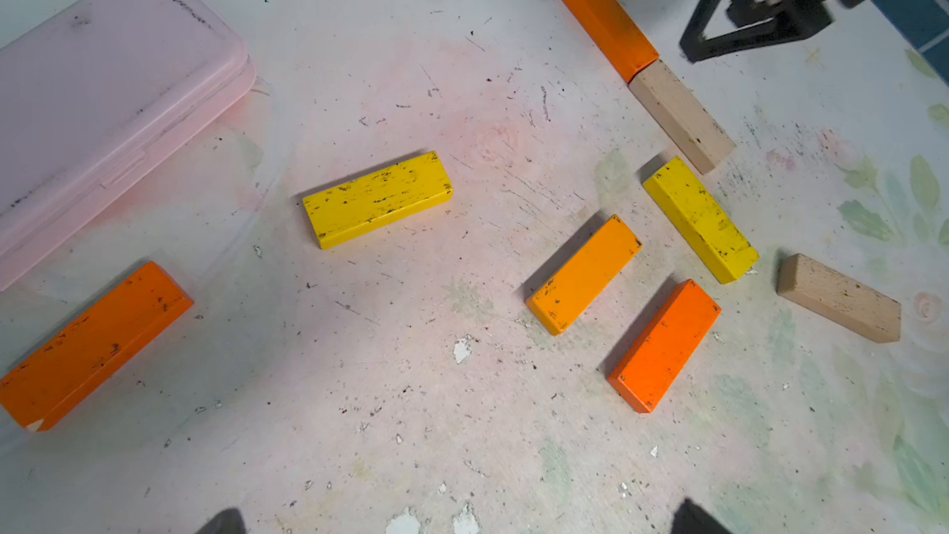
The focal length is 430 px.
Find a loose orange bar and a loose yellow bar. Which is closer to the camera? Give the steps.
Loose orange bar: at (92, 346), depth ≈ 22.0 cm
Loose yellow bar: at (377, 200), depth ≈ 26.6 cm
Depths: 22.0 < 26.6
Closer to the camera: loose orange bar
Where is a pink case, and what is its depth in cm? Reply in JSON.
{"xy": [42, 123], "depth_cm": 22.6}
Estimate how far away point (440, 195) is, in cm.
27.2
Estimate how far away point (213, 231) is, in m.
0.256
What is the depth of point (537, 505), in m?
0.251
